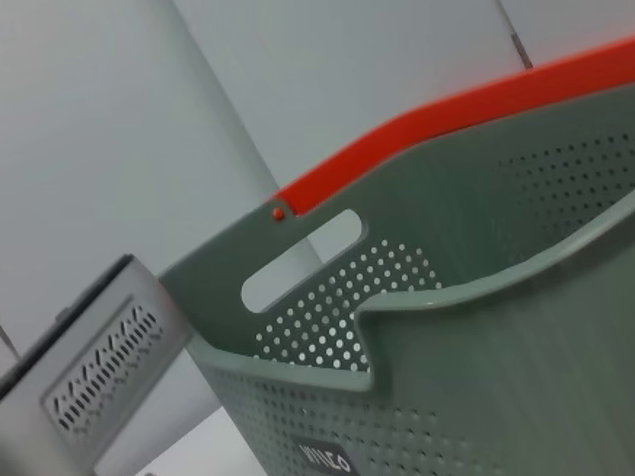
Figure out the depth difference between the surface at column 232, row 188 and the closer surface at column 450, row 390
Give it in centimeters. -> 58.3 centimetres
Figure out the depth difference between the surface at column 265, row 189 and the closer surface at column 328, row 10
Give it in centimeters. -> 22.5 centimetres
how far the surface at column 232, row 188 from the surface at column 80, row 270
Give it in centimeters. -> 17.0 centimetres
